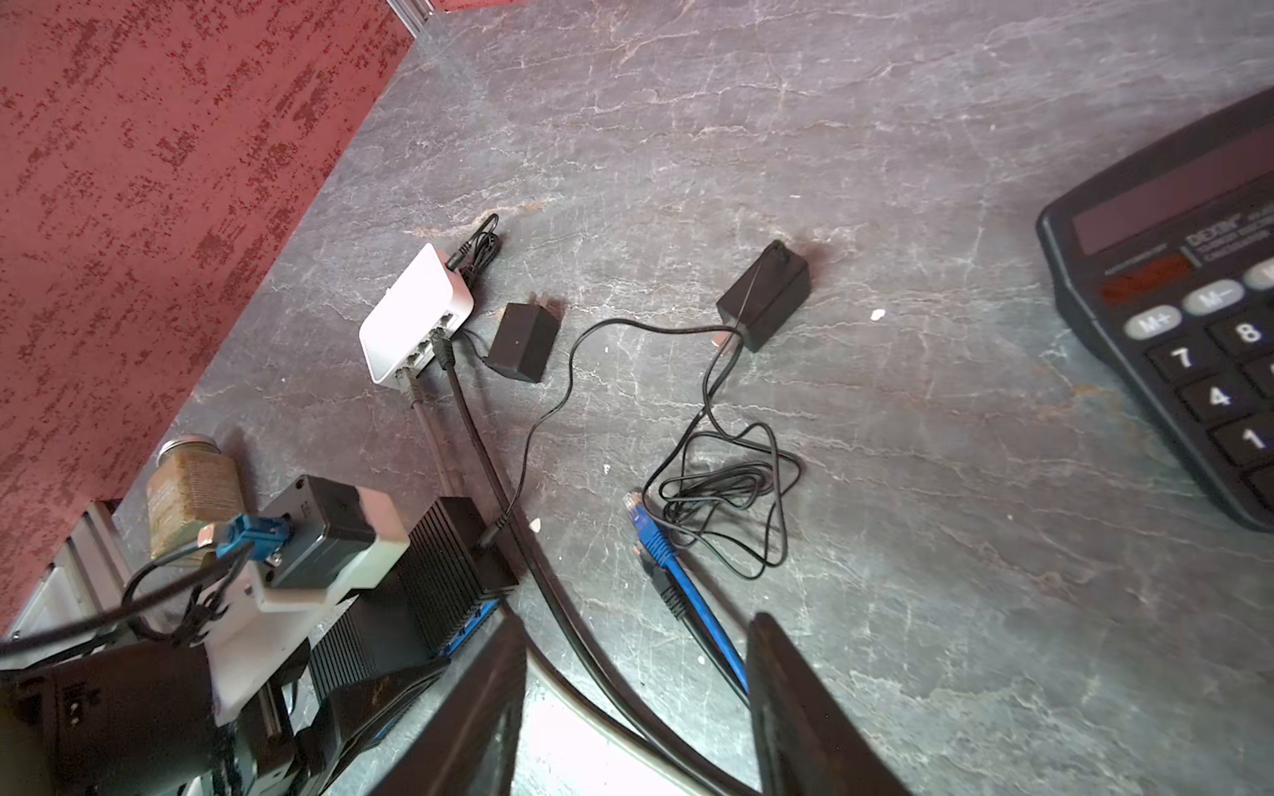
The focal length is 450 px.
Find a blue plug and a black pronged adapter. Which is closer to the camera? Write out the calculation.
Blue plug: pixel (641, 515), depth ≈ 26.1 cm
Black pronged adapter: pixel (519, 339), depth ≈ 31.9 cm
Compare the depths: 26.1 < 31.9
Closer: blue plug
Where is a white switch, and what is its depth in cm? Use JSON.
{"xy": [416, 310], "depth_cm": 36.6}
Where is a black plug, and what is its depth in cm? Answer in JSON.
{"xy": [661, 585], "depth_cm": 24.0}
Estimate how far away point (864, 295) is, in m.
0.262
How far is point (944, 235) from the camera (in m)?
0.257
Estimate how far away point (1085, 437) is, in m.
0.203
